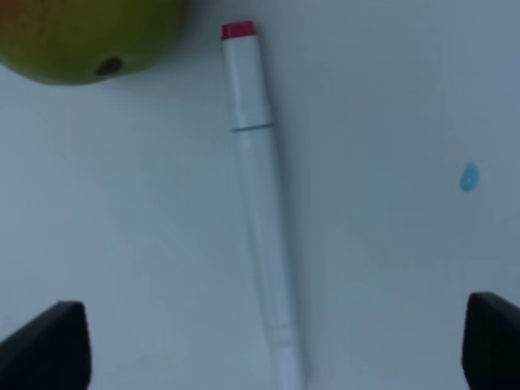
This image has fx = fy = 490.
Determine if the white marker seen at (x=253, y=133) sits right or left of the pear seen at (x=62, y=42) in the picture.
right
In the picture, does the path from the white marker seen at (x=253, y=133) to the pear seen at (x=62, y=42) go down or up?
up
